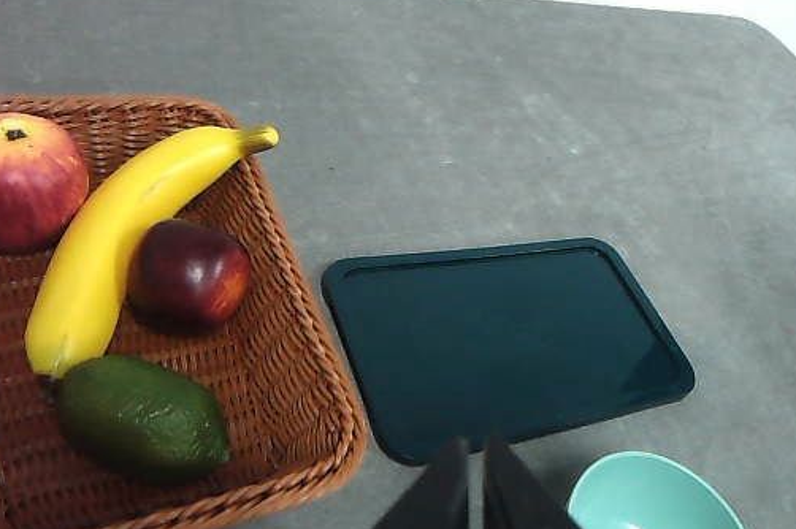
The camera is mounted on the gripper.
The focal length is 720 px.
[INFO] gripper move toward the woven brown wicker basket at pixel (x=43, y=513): Left: 209 mm, down: 154 mm and forward: 182 mm
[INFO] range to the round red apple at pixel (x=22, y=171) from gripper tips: 371 mm
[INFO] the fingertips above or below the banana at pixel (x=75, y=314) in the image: Below
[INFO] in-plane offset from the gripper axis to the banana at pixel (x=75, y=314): Left: 211 mm and down: 77 mm
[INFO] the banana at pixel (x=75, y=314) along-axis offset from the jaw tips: 245 mm
